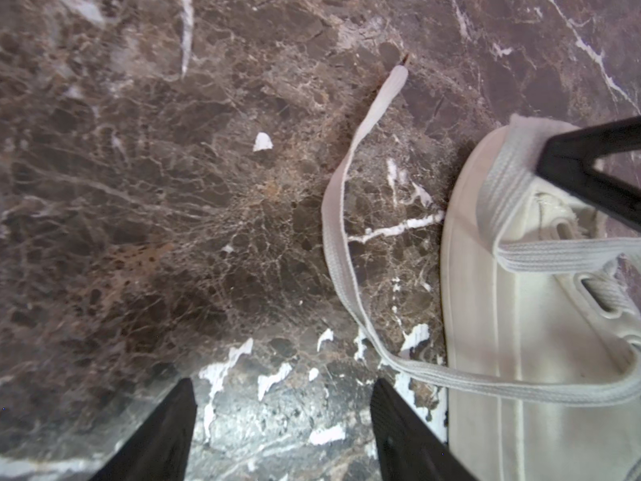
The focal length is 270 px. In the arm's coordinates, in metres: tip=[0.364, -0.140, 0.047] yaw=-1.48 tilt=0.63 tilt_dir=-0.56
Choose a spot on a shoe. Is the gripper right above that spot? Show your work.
Shoe: at (559, 378)
Where the gripper would land: (244, 354)
Error right in the picture: about 0.153 m
Error up in the picture: about -0.017 m
Picture right, in the arm's axes = (cos(yaw), sin(yaw)) = (cos(-1.48), sin(-1.48)) = (0.091, -0.996)
Picture up, in the arm's axes = (-sin(yaw), cos(yaw)) = (0.996, 0.091)
Move = error right * picture right + error up * picture up = 0.153 * (0.091, -0.996) + (-0.017) * (0.996, 0.091) = (-0.003, -0.154) m
New position = tip + move = (0.364, -0.140) + (-0.003, -0.154) = (0.361, -0.294) m
Distance to move = sqrt((-0.003)^2 + (-0.154)^2) = 0.154 m
Lined up (within 0.02 m)? 0.154 >= 0.02, so no
